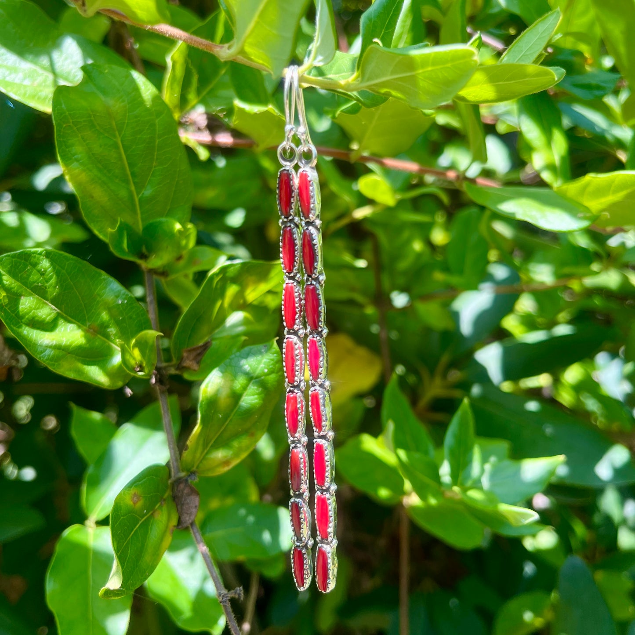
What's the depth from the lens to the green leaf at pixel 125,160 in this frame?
approximately 19.7 cm

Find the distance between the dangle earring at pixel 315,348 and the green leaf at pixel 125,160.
approximately 5.3 cm

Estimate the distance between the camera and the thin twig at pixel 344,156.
approximately 23.9 cm

